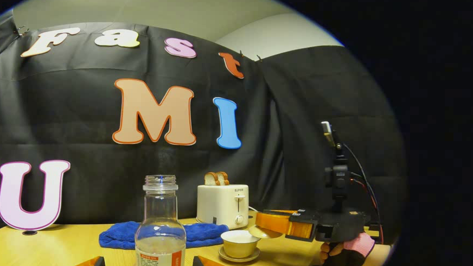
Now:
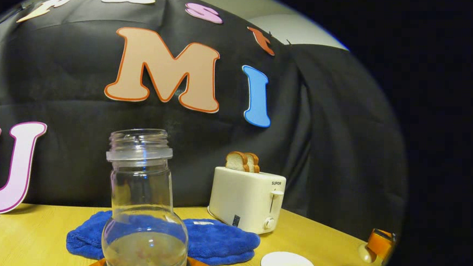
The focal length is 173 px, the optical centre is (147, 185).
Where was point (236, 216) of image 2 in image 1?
[214, 217]
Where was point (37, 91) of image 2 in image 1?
[58, 135]
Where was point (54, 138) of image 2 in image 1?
[76, 172]
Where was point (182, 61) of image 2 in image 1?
[165, 105]
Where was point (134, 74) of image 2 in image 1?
[132, 121]
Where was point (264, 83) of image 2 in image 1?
[233, 109]
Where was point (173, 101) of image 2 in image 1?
[161, 140]
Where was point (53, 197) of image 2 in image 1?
[78, 218]
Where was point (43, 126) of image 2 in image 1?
[67, 163]
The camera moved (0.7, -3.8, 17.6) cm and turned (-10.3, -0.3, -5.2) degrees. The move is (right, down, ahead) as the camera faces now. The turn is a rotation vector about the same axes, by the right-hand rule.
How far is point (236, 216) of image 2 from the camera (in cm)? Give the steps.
Match in image 1: (214, 217)
Lens distortion: too large to triangulate
Estimated depth ≈ 35.7 cm
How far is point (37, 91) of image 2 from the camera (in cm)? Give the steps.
Match in image 1: (58, 135)
Lens distortion: too large to triangulate
Estimated depth ≈ 36.3 cm
